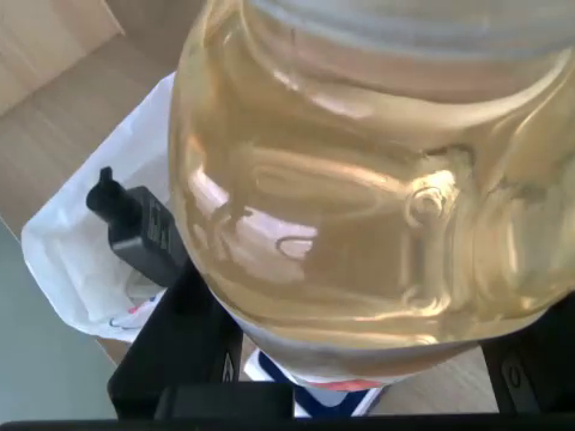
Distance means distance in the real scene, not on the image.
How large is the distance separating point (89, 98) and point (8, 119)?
0.430 ft

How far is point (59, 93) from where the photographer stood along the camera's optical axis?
65.7 centimetres

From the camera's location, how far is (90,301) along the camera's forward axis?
1.247ft

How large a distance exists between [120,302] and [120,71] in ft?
1.42

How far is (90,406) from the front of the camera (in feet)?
3.50

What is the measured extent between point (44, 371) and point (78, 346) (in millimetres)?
101

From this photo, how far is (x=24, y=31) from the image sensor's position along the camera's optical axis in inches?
24.00

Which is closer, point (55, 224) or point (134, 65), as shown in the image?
point (55, 224)

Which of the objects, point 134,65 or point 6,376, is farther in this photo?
point 6,376

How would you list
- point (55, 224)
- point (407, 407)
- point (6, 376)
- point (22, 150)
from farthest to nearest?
1. point (6, 376)
2. point (22, 150)
3. point (55, 224)
4. point (407, 407)

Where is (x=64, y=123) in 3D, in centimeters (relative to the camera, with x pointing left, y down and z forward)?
(33.2, -13.7, 60.9)

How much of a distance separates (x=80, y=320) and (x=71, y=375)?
97.0 cm

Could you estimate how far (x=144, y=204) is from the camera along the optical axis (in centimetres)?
37.2

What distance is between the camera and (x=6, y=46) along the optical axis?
1.987 ft

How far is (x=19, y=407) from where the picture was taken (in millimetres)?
1101

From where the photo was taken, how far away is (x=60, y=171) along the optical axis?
550mm

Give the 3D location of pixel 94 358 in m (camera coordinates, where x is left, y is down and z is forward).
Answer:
(0.546, 0.407, 1.150)
